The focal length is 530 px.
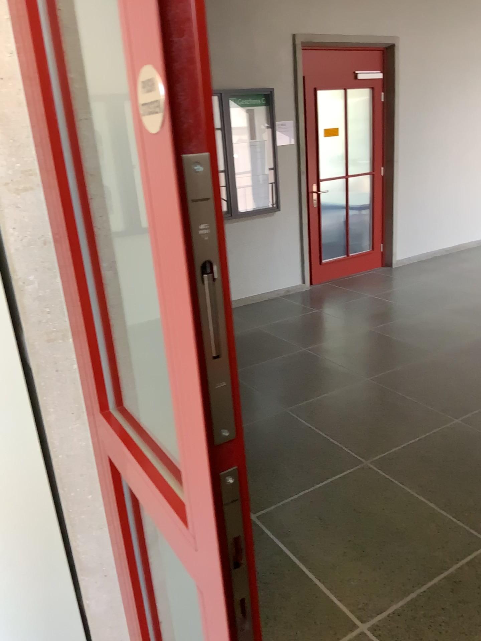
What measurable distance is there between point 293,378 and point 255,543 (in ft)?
5.15

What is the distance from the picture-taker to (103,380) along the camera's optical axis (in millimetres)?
1021

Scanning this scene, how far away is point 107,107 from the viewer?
1.14 meters

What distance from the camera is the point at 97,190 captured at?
1097 millimetres

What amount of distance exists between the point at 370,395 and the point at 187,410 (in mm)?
2879

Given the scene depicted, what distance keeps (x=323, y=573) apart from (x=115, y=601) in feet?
3.13

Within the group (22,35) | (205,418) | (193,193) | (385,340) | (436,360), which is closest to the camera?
(193,193)

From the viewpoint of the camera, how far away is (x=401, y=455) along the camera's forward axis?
2691mm

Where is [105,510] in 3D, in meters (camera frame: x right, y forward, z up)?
(-0.30, 1.19, -0.44)

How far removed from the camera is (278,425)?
3.07m

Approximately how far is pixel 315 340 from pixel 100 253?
3.36 m

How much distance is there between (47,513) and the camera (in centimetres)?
133

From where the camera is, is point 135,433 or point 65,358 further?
point 65,358

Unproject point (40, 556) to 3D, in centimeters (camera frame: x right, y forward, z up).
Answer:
(-51, 135, -62)

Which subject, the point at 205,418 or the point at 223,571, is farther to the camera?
the point at 223,571

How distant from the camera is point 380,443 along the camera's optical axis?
2.81 metres

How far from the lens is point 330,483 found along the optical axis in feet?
8.29

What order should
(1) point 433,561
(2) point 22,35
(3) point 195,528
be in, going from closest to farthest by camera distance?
(3) point 195,528 → (2) point 22,35 → (1) point 433,561

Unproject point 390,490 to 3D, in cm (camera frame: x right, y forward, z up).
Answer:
(69, 244, -81)

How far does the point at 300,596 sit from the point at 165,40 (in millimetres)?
1938

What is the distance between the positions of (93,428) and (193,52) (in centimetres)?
76

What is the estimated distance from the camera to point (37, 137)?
0.94m
